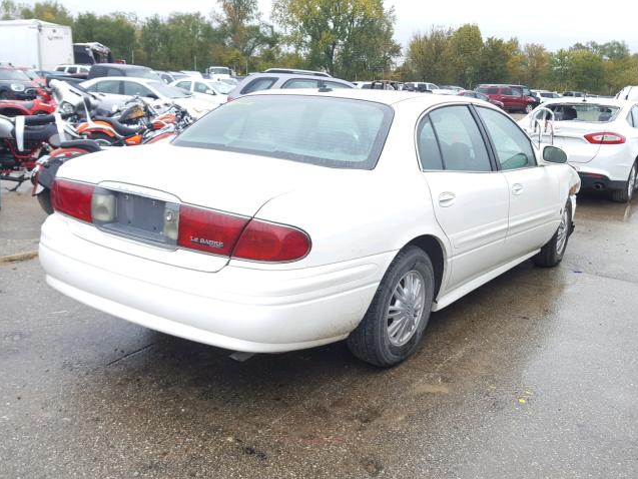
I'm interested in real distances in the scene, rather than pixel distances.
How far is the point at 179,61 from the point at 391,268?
231 feet

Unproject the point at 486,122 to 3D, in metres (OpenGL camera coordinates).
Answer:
(1.22, 0.85, -4.59)

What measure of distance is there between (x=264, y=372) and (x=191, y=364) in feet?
1.41

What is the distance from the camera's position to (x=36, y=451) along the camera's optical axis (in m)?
2.71

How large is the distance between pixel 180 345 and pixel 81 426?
1003 mm

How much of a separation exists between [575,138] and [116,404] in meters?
8.18

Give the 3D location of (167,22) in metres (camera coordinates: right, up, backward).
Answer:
(-17.96, 25.75, -75.01)

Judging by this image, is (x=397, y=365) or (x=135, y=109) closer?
(x=397, y=365)

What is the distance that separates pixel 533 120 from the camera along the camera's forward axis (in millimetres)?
9966

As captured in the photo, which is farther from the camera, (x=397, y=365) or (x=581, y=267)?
(x=581, y=267)

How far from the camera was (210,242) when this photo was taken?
9.24ft

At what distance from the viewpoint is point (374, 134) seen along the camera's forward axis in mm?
3566

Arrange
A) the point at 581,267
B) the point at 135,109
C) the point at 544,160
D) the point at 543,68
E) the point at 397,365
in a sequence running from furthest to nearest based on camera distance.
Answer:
the point at 543,68 > the point at 135,109 > the point at 581,267 > the point at 544,160 > the point at 397,365

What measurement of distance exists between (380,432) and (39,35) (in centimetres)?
3308

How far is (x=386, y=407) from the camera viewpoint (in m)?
3.21

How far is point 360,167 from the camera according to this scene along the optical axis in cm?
333

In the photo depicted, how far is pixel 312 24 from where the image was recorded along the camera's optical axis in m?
57.2

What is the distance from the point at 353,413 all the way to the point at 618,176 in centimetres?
772

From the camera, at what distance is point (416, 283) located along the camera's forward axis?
3636 millimetres

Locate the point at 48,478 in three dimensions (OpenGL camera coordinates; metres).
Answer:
(-1.08, -0.96, -2.53)

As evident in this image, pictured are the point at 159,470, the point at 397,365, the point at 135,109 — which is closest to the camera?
the point at 159,470

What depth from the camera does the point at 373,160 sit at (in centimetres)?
339
